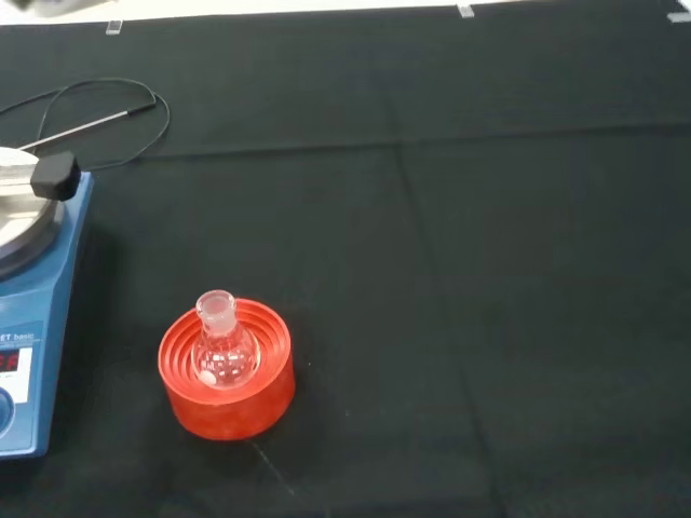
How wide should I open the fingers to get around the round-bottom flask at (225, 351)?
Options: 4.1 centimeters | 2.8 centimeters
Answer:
4.1 centimeters
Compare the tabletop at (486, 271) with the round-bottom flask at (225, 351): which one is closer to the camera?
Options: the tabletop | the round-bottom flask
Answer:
the round-bottom flask
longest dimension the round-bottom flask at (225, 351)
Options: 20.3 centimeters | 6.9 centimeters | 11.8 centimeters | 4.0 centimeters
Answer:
6.9 centimeters
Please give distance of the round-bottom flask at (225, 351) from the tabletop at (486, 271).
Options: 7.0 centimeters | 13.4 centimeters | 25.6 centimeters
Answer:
25.6 centimeters
